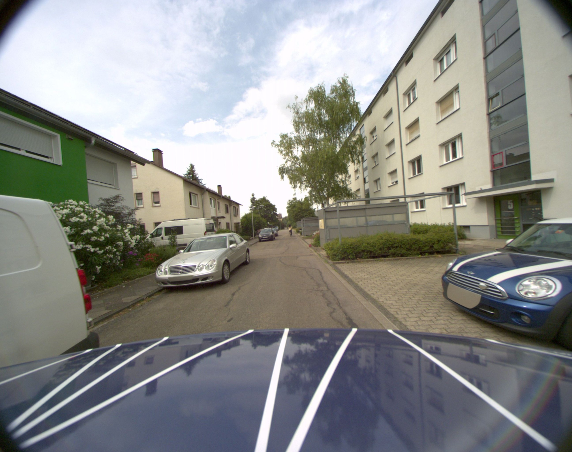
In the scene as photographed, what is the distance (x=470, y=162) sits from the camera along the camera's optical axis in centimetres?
1089

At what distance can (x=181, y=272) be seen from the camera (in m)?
5.08

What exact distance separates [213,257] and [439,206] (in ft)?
48.0

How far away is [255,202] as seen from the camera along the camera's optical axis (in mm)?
66007

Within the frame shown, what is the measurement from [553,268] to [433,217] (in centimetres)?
1350

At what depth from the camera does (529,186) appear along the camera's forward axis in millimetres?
7802

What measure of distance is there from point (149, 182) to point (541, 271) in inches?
880

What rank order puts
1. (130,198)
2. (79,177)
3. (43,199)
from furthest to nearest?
(130,198), (79,177), (43,199)

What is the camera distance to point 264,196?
64346mm

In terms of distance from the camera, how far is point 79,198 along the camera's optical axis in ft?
27.0

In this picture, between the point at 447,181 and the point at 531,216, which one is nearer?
the point at 531,216

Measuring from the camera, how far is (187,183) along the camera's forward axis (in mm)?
18798

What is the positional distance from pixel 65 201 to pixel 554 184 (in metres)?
18.6

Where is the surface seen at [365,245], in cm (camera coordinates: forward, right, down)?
(760, 297, 64)

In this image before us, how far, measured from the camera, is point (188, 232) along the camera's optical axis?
49.9ft

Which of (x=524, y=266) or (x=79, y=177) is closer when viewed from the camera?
(x=524, y=266)

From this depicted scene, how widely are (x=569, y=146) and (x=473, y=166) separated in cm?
368

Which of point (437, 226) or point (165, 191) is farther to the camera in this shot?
point (165, 191)

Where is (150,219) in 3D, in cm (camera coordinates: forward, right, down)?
(1801, -1226, -76)

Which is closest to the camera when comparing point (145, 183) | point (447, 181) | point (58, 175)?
point (58, 175)

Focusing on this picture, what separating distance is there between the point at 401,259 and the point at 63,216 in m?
10.4

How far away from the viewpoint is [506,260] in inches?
123

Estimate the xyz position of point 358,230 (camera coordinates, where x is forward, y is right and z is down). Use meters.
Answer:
(10.61, 3.74, 0.14)
